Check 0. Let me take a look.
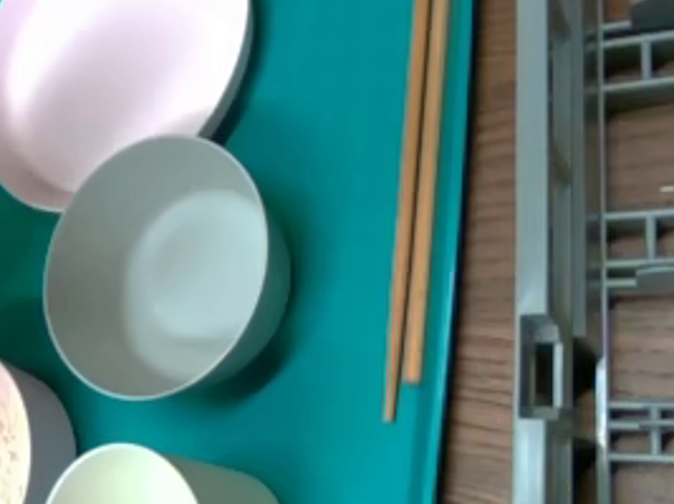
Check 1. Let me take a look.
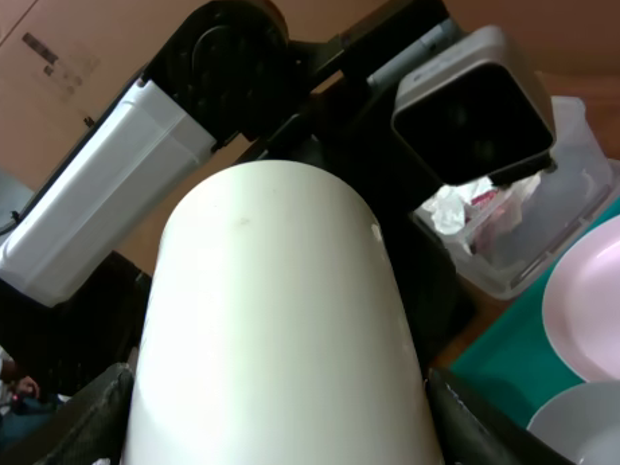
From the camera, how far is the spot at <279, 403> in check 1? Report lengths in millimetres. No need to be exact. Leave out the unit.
64

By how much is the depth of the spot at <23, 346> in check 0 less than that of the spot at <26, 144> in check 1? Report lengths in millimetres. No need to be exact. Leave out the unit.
387

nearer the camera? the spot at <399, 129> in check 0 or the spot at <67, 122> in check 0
spot at <399, 129> in check 0

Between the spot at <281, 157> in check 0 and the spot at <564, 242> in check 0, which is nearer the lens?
spot at <564, 242> in check 0

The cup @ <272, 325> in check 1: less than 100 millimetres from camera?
yes

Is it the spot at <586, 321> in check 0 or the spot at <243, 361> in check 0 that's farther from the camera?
spot at <243, 361> in check 0

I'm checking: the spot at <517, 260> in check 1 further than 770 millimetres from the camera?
no

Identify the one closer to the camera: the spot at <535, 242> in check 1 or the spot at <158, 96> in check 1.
spot at <158, 96> in check 1

